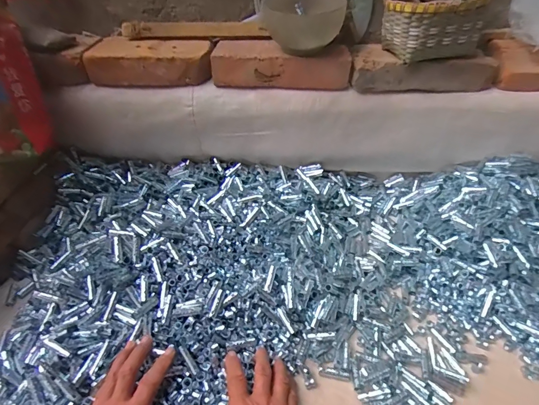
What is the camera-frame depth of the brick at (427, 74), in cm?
62.6
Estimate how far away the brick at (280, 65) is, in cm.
62.8
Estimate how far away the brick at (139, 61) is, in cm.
65.5
